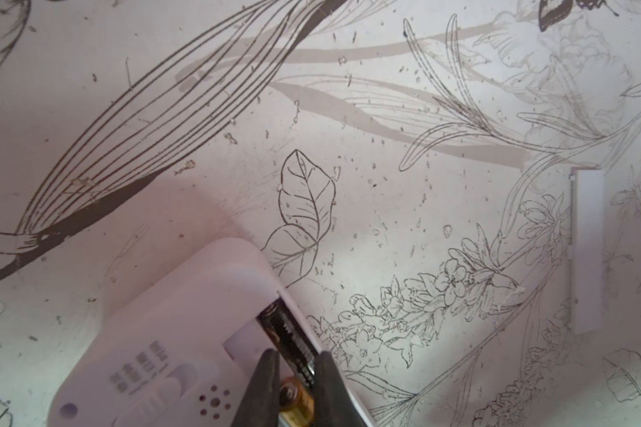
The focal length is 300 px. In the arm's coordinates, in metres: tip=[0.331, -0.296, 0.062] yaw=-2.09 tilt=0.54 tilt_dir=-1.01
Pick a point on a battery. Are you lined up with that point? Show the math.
Battery: pixel (294, 397)
Going straight down, the gripper lands at: (300, 368)
Gap right in the picture ≈ -0.001 m
Gap up in the picture ≈ -0.010 m
Picture right, in the arm's axes = (cos(yaw), sin(yaw)) = (cos(-2.09), sin(-2.09)) = (-0.496, -0.868)
Picture up, in the arm's axes = (-sin(yaw), cos(yaw)) = (0.868, -0.496)
Move = gap right × picture right + gap up × picture up = -0.001 × (-0.496, -0.868) + (-0.010) × (0.868, -0.496) = (-0.008, 0.006) m
Goal = tip + move = (0.331, -0.296) + (-0.008, 0.006) = (0.323, -0.290) m
Distance to move = √((-0.008)² + 0.006²) = 0.010 m
Lined up (within 0.02 m)? 0.010 < 0.02, so yes
